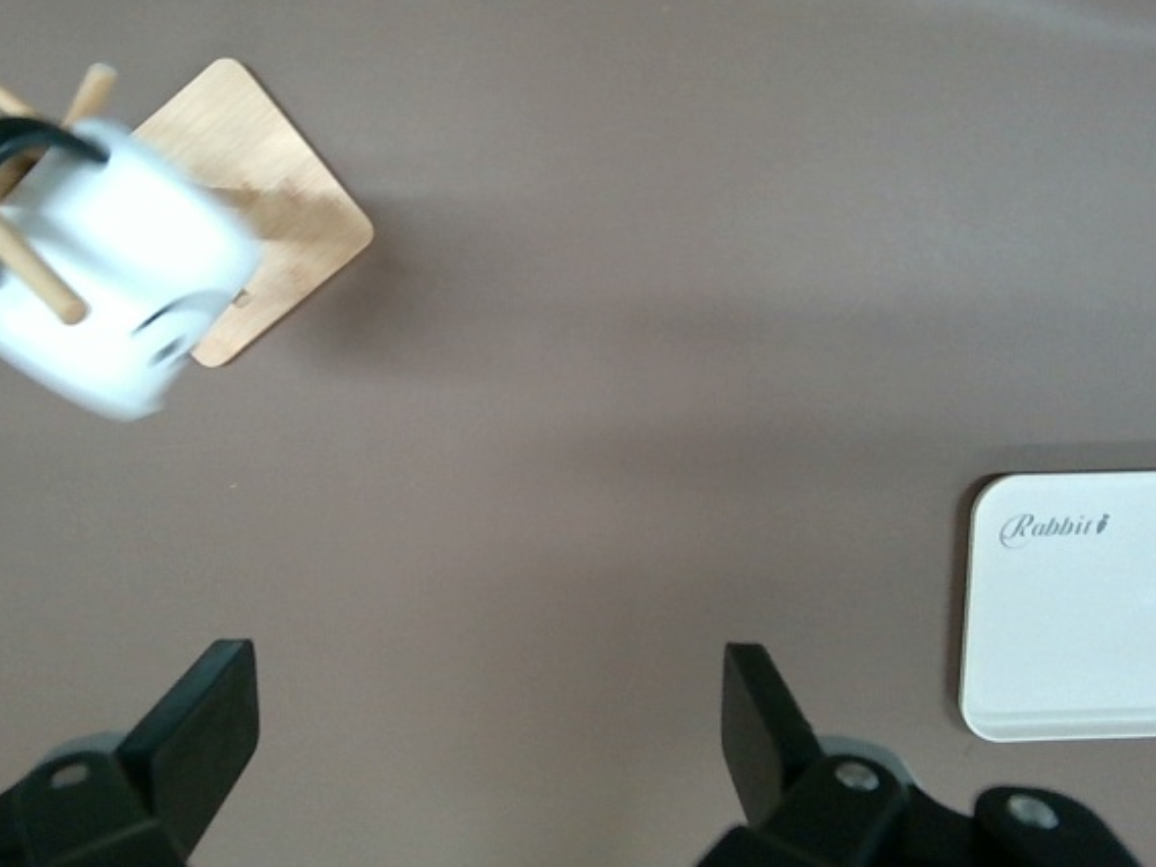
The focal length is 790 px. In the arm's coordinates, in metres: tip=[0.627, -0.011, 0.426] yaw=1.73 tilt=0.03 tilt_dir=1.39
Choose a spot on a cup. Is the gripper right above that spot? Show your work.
Cup: at (147, 245)
Where the gripper would land: (509, 412)
Error right in the picture: about -0.129 m
Error up in the picture: about 0.104 m
Picture right, in the arm's axes = (cos(yaw), sin(yaw)) = (cos(1.73), sin(1.73)) = (-0.159, 0.987)
Picture up, in the arm's axes = (-sin(yaw), cos(yaw)) = (-0.987, -0.159)
Move = error right * picture right + error up * picture up = -0.129 * (-0.159, 0.987) + 0.104 * (-0.987, -0.159) = (-0.082, -0.144) m
Goal = tip + move = (0.627, -0.011) + (-0.082, -0.144) = (0.545, -0.155) m
Distance to move = sqrt((-0.082)^2 + (-0.144)^2) = 0.166 m
Lined up (within 0.02 m)? 0.166 >= 0.02, so no
